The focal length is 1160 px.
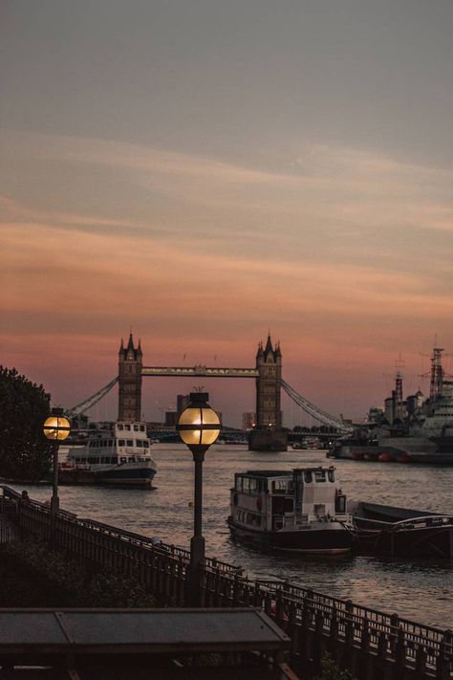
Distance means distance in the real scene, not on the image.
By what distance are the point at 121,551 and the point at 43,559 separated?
2819mm

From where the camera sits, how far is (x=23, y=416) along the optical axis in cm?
7912

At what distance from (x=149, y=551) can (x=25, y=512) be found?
1587 cm

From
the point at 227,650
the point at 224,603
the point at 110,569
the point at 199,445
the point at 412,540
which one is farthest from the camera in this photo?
the point at 412,540

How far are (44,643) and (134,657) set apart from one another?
3.22ft

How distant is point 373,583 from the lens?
49.1m

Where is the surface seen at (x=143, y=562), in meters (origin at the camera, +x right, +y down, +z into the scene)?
(-1.92, 5.18, 26.91)

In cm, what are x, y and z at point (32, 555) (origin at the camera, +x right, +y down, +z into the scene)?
(-538, 595, 3197)

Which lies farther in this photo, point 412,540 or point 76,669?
point 412,540

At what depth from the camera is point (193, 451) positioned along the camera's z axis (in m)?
17.4

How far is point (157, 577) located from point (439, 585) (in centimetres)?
2612

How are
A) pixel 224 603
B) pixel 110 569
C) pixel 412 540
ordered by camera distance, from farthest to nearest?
1. pixel 412 540
2. pixel 110 569
3. pixel 224 603

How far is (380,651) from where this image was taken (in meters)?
18.0

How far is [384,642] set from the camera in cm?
1794

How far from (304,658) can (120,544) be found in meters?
10.3

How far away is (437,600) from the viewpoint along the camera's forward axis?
146 ft

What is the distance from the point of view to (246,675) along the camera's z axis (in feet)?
28.9

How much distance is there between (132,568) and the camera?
27.2 m

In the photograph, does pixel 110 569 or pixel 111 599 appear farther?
pixel 110 569

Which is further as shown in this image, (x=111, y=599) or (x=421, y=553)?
(x=421, y=553)

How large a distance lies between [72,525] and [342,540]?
89.2ft

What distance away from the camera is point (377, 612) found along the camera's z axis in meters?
19.2

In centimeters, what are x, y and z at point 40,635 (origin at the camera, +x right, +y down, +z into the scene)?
(-130, 207, 809)
